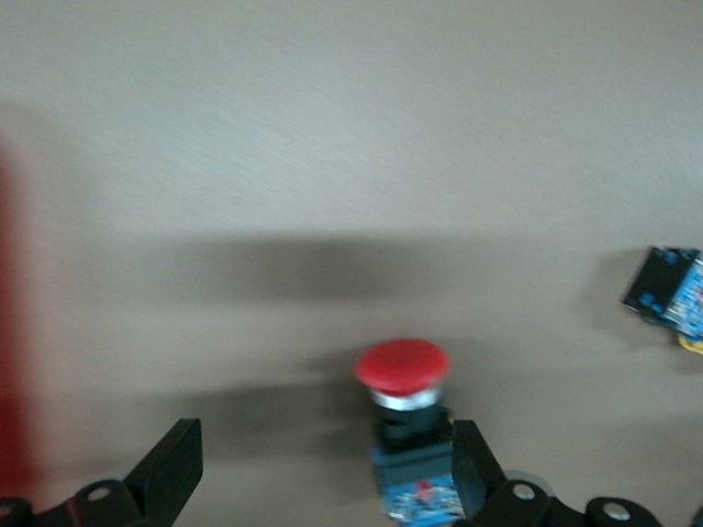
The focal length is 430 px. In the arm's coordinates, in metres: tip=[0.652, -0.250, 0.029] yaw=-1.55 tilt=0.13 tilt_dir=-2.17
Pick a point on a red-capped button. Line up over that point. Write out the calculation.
Red-capped button: at (404, 368)
Going straight down, the gripper lands at: (324, 387)
Offset right in the image ~ 0.035 m
Offset up in the image ~ 0.013 m
Image right, in the arm's axes = (cos(yaw), sin(yaw)) = (cos(-1.55), sin(-1.55)) = (0.021, -1.000)
Image up, in the arm's axes = (-sin(yaw), cos(yaw)) = (1.000, 0.021)
Move = offset right * image right + offset up * image up = 0.035 * (0.021, -1.000) + 0.013 * (1.000, 0.021) = (0.014, -0.035) m
Target = tip + move = (0.652, -0.250) + (0.014, -0.035) = (0.666, -0.285) m
Distance to move = sqrt(0.014**2 + (-0.035)**2) = 0.038 m
Lined up before the move (within 0.02 m)? 0.038 >= 0.02, so no
